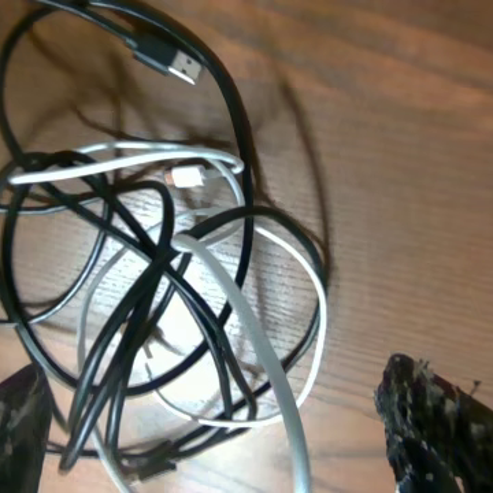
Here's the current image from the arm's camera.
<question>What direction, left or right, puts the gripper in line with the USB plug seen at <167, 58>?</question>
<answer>Left.</answer>
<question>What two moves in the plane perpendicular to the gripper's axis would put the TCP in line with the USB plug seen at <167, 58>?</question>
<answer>Left: 18mm, up: 65mm.</answer>
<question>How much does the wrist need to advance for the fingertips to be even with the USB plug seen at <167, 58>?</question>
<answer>147mm.</answer>
